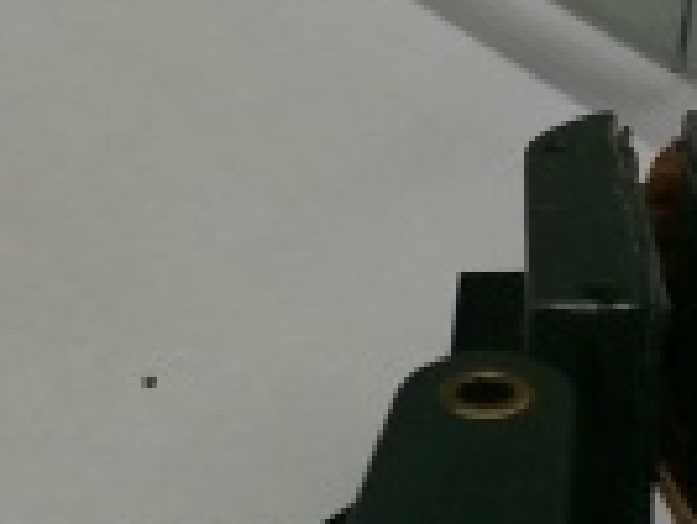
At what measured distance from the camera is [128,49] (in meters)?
0.221

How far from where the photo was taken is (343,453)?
16.6 cm

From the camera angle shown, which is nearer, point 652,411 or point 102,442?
point 652,411

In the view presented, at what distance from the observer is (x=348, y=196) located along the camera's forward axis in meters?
0.193

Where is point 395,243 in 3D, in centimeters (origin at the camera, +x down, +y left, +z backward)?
(-0.3, -0.8, -18.6)

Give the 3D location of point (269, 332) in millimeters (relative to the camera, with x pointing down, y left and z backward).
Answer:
(10, 11, -180)

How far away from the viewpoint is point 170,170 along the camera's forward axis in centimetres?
20.2

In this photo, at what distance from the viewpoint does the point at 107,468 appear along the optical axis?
0.171 metres

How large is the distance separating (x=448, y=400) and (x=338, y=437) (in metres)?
0.096

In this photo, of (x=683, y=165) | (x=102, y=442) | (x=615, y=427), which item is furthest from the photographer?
(x=102, y=442)

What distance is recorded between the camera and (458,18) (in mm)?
215

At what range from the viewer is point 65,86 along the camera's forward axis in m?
0.218

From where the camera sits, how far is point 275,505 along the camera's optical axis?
16.3 cm

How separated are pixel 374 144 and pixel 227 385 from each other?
0.163 ft

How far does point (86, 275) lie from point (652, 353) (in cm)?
12.9

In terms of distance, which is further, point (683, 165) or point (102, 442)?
point (102, 442)

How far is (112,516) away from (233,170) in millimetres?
61

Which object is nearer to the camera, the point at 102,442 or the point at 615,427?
the point at 615,427

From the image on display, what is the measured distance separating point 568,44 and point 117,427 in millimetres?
102

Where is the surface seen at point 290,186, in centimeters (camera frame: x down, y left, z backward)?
(-1.3, 0.9, -19.6)

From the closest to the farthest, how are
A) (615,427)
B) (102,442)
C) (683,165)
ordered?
1. (615,427)
2. (683,165)
3. (102,442)

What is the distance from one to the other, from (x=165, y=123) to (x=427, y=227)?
0.054m

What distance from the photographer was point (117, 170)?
20.4 centimetres
